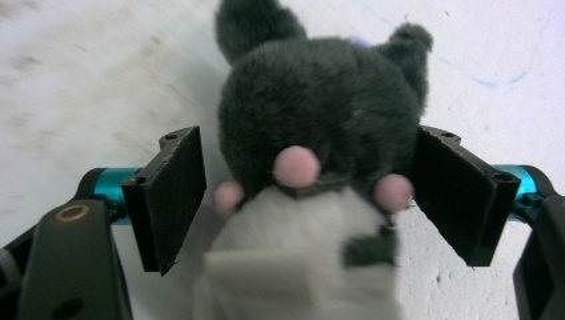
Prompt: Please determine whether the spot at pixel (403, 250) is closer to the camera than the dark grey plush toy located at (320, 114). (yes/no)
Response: No

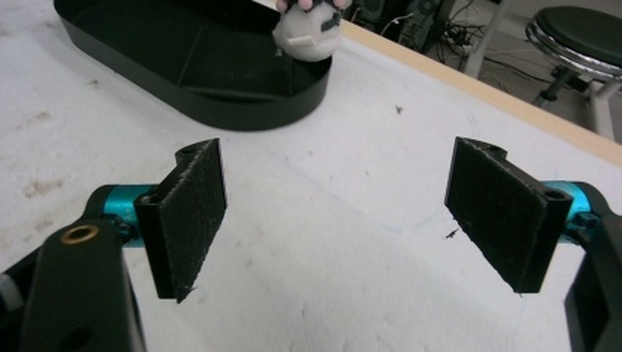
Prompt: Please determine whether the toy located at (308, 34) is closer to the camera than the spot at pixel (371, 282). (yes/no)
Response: No

